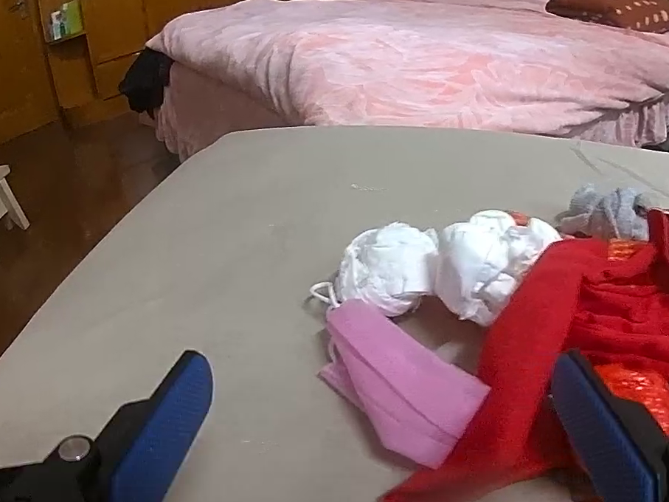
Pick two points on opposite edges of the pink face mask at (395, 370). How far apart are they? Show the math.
Physical size ≈ 3.7 cm
Endpoints: (365, 414), (417, 340)
Apparent size = √((417 − 365)² + (414 − 340)²) = 90 px
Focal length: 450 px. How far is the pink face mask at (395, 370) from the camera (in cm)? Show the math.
Distance = focal length × physical size ÷ apparent size = 450 × 3.7 ÷ 90 = 18.5 cm
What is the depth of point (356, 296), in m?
0.226
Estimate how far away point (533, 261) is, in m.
0.201
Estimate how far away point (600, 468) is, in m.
0.078
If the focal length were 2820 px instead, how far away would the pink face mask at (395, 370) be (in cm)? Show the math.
Distance = focal length × physical size ÷ apparent size = 2820 × 3.7 ÷ 90 = 115.9 cm
